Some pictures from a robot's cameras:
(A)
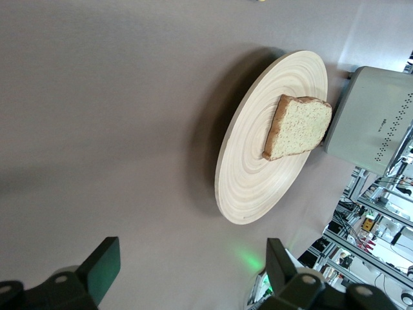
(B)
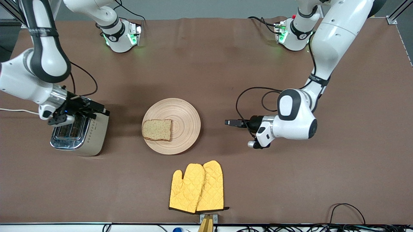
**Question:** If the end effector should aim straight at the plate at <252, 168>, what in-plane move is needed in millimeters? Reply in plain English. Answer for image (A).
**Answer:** You point straight at the plate at <252, 168> after moving 85 mm right and 20 mm up.

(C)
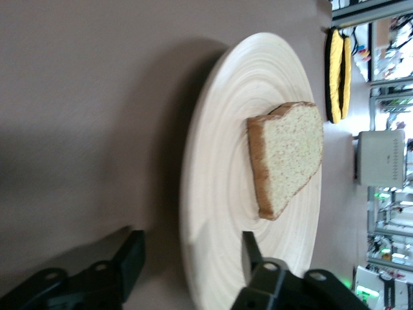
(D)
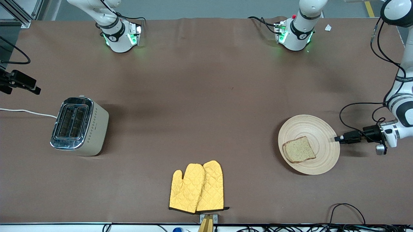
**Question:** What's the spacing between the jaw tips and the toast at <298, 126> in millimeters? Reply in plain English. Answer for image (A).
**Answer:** The Euclidean distance from the gripper fingertips to the toast at <298, 126> is 340 mm.

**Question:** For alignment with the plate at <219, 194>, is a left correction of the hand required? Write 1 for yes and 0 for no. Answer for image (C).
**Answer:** 0

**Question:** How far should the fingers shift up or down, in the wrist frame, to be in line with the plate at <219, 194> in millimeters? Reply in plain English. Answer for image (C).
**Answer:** Viewed through the wrist-mounted camera, the plate at <219, 194> is displaced vertically from the gripper's boresight by 26 mm up.

